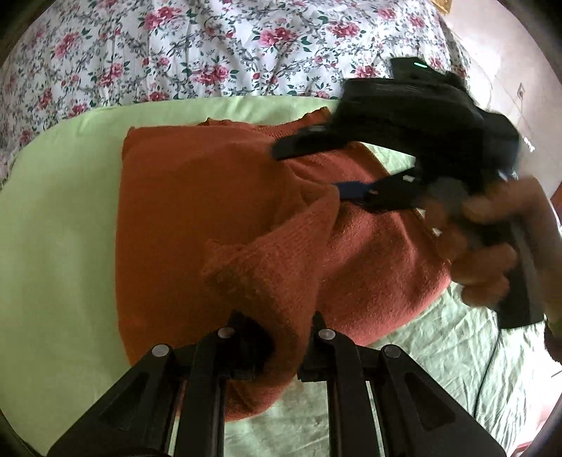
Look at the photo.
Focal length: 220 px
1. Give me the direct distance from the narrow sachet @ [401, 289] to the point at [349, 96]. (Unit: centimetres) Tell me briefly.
I can't answer that: there isn't a narrow sachet in the photo.
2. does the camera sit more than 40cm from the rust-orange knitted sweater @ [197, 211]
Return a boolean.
false
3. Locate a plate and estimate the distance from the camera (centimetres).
This photo doesn't show any plate.
